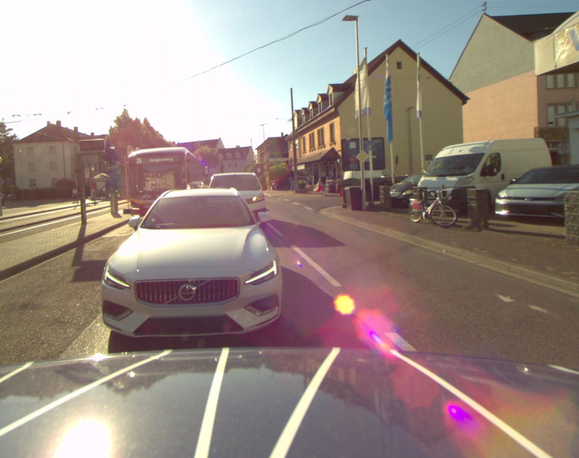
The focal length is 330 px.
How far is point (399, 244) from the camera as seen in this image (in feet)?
29.5

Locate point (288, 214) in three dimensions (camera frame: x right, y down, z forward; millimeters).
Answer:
(-227, -683, 15460)

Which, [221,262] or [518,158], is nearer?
[221,262]

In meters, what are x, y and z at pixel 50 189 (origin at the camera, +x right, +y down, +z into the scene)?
(-35.55, -5.50, 42.28)

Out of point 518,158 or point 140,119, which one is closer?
point 518,158

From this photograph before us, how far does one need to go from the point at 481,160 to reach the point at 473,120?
32.2 m

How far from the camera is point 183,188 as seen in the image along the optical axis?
13477mm

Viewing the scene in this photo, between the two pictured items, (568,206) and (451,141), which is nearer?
(568,206)

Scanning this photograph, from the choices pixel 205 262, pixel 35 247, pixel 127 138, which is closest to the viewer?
pixel 205 262

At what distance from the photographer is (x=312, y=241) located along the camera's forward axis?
30.2 ft

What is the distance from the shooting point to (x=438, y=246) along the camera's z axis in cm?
823

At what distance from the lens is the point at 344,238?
32.1 feet

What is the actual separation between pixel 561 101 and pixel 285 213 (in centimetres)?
3148

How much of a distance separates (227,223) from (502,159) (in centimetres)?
1063

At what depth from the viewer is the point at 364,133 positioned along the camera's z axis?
29748mm

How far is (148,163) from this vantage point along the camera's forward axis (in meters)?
13.0

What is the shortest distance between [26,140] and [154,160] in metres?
55.9

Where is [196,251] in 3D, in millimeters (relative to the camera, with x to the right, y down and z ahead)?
(-1047, 246, 3522)

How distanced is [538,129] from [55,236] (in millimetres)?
38966

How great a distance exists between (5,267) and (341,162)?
2720cm

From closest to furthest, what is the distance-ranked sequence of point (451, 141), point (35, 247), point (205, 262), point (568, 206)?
point (205, 262) → point (568, 206) → point (35, 247) → point (451, 141)

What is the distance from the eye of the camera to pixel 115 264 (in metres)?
3.28

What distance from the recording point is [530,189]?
10389 millimetres
